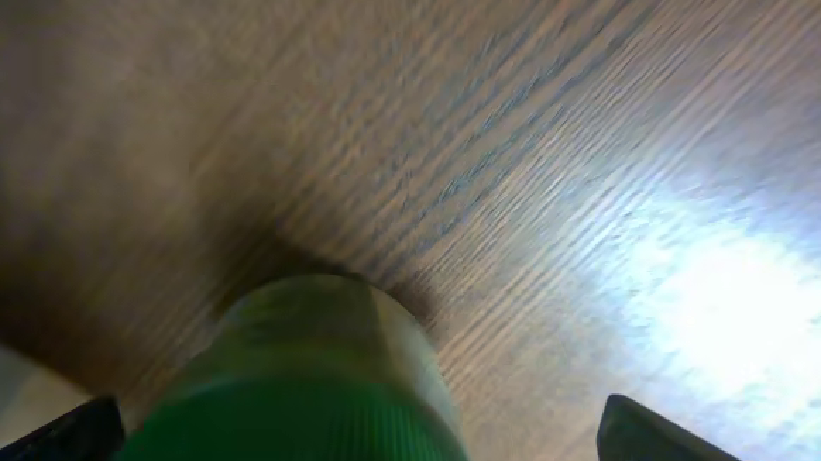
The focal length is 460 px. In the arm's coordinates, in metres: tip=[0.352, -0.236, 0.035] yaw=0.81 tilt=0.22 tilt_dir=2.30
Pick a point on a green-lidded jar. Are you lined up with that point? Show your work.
Green-lidded jar: pixel (299, 409)
Spot straight below the gripper: (363, 340)
Error right in the image: about -0.009 m
Error up in the image: about 0.020 m, ignoring height (the point only appears below the landing spot because of the viewpoint)
Image right, in the arm's axes = (cos(yaw), sin(yaw)) = (cos(0.81), sin(0.81)) = (0.689, 0.724)
Image up, in the arm's axes = (-sin(yaw), cos(yaw)) = (-0.724, 0.689)
Move = error right * image right + error up * image up = -0.009 * (0.689, 0.724) + 0.020 * (-0.724, 0.689) = (-0.021, 0.007) m
Goal = tip + move = (0.352, -0.236) + (-0.021, 0.007) = (0.331, -0.229) m
Distance to move = sqrt((-0.021)^2 + 0.007^2) = 0.022 m
Lined up (within 0.02 m)? 0.022 >= 0.02, so no
